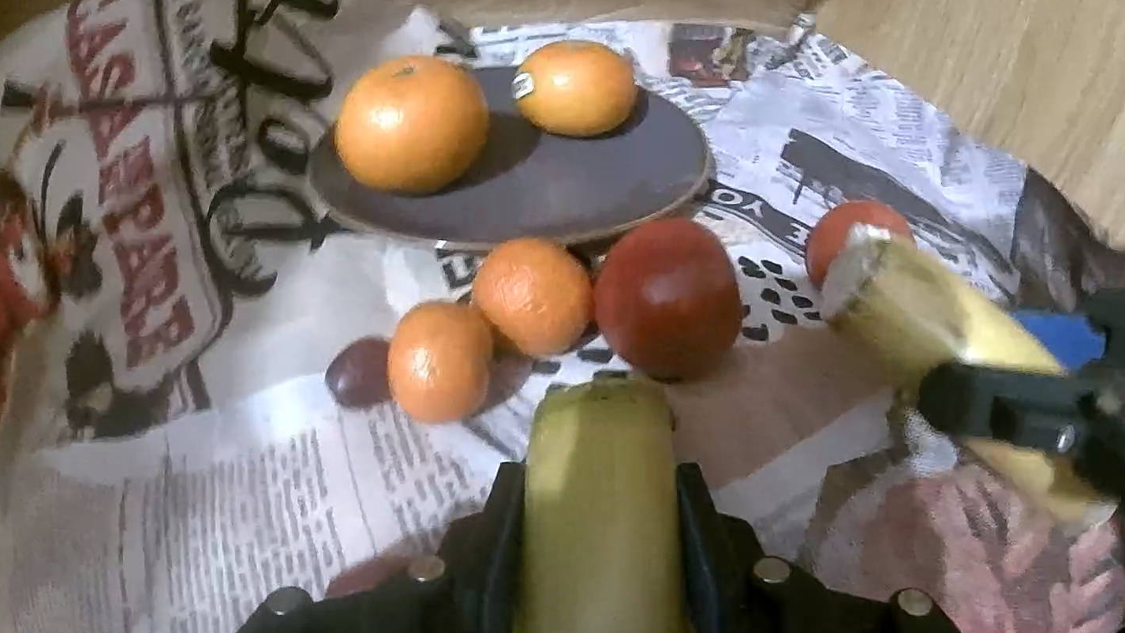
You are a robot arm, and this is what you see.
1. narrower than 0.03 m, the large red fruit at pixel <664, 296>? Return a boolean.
false
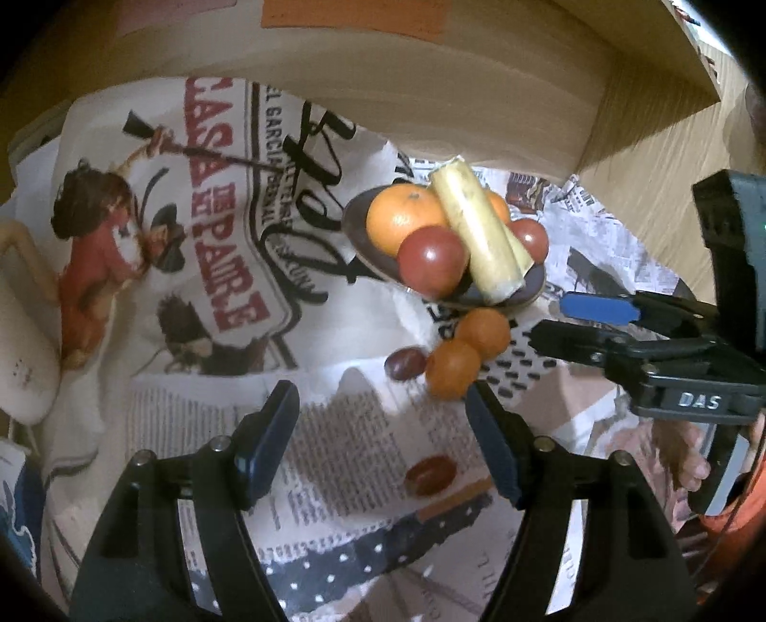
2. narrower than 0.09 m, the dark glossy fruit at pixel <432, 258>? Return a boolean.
true
